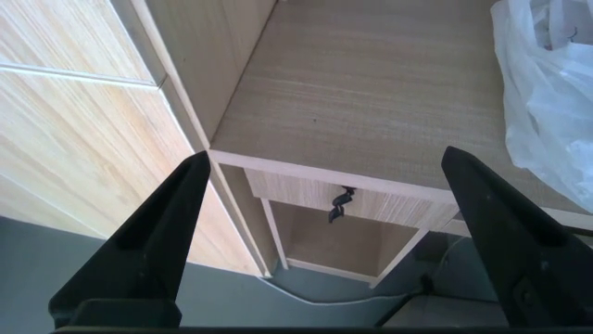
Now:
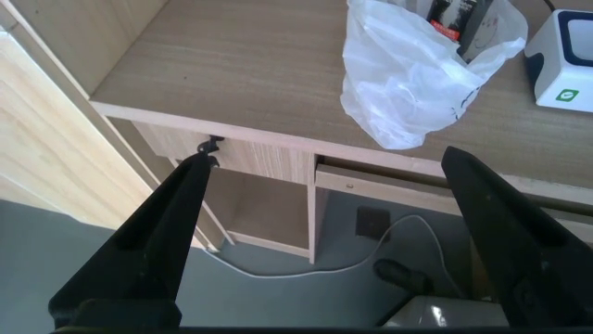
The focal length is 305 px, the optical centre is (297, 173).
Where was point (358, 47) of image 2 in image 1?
[552, 96]
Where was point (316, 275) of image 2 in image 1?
[376, 301]
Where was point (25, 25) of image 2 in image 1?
[173, 76]
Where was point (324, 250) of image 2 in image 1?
hidden
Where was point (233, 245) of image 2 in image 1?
[286, 270]
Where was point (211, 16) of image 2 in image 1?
[319, 44]
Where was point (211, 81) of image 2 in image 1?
[346, 124]
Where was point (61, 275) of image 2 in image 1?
hidden
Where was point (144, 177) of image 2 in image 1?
[232, 218]
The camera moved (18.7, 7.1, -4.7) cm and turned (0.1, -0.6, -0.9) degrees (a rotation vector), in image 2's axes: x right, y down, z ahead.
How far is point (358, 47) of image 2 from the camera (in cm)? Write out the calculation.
Match in image 1: (552, 96)
Lens distortion: small
Corrected for the turn = (552, 96) rotated by (-0.1, 0.6, 0.9) degrees = (559, 100)
Shift in x = 559 - 358 = 201 px
Pixels from centre = 559 - 297 = 262 px
Depth = (focal length * move right - pixels from centre * move ahead) / shift = (305 * 18.7 - 262 * (-4.7)) / 201 = (5703.5 - (-1231.4)) / 201 = 6934.9 / 201 = 34.5 cm
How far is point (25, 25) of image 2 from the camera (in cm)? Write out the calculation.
Match in image 1: (173, 76)
Lens distortion: small
Corrected for the turn = (173, 76) rotated by (-0.1, 0.6, 0.9) degrees = (178, 75)
Shift in x = 178 - 25 = 153 px
Pixels from centre = 178 - 297 = -119 px
Depth = (focal length * move right - pixels from centre * move ahead) / shift = (305 * 18.7 - (-119) * (-4.7)) / 153 = (5703.5 - 559.3) / 153 = 5144.2 / 153 = 33.6 cm
